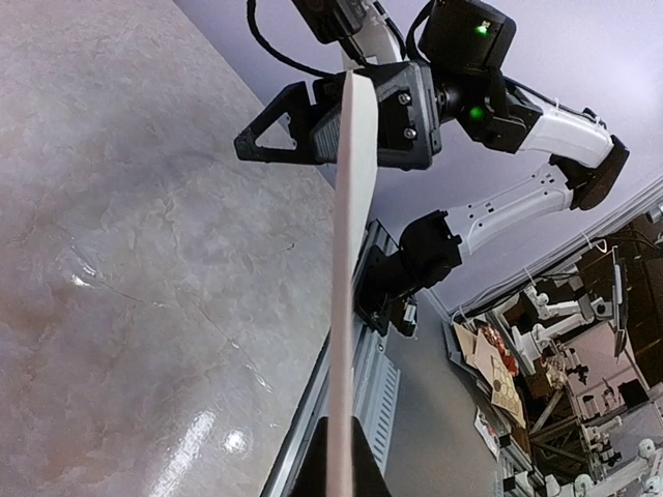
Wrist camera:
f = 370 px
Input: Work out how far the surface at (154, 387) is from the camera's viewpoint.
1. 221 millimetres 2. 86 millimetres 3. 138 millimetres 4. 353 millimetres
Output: 1
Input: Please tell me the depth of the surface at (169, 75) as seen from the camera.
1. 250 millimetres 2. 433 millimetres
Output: 2
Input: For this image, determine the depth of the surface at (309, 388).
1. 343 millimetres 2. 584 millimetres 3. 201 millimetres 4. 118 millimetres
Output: 1
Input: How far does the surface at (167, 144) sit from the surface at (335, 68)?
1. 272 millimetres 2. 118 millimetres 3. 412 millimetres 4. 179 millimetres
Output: 3
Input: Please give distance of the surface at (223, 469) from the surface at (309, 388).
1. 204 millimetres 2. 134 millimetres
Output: 2
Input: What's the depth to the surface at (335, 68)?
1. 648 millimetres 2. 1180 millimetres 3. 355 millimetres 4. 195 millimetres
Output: 1
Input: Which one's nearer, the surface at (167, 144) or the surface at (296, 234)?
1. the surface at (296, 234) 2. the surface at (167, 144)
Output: 2
